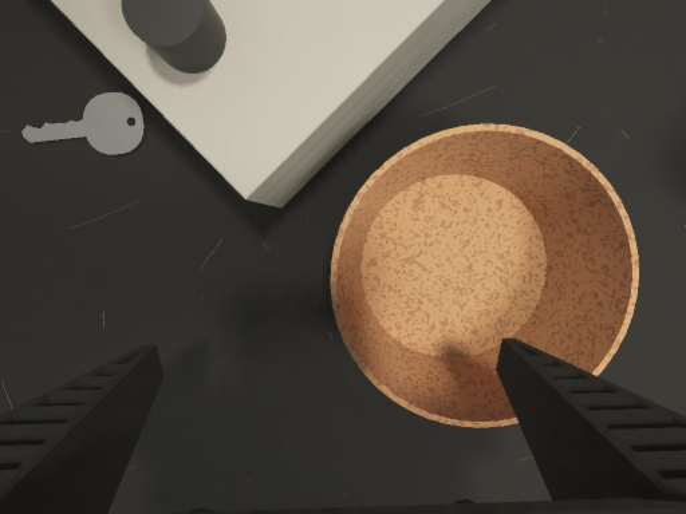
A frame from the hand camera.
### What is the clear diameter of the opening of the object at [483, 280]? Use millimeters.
101 millimeters

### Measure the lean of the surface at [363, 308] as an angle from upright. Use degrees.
17 deg

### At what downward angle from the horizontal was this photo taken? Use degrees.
85 deg

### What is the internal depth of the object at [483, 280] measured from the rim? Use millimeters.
39 millimeters

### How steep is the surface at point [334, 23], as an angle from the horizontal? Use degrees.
0 deg

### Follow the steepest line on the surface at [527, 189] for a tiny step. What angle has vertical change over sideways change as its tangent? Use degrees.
75 deg

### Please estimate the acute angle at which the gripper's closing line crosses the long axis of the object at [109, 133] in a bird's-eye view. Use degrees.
5 deg

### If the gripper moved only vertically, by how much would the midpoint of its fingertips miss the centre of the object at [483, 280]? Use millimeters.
55 millimeters

